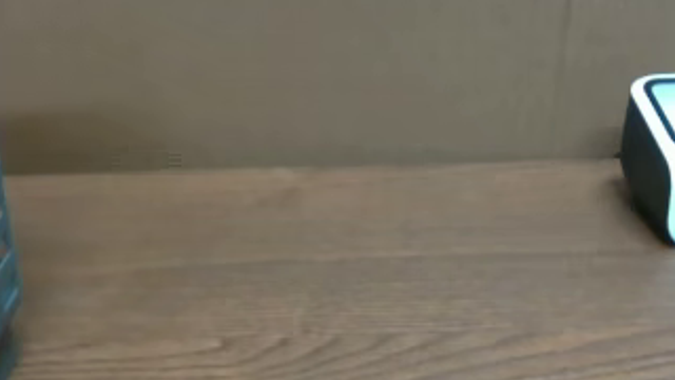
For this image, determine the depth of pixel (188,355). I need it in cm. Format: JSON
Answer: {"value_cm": 39.1}
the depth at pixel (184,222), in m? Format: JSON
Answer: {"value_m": 0.544}
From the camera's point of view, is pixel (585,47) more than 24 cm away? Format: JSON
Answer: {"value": true}
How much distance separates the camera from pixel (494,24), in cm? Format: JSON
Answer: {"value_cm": 58.6}
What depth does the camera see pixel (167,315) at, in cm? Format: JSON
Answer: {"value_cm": 42.8}
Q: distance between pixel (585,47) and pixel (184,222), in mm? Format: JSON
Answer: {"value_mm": 365}
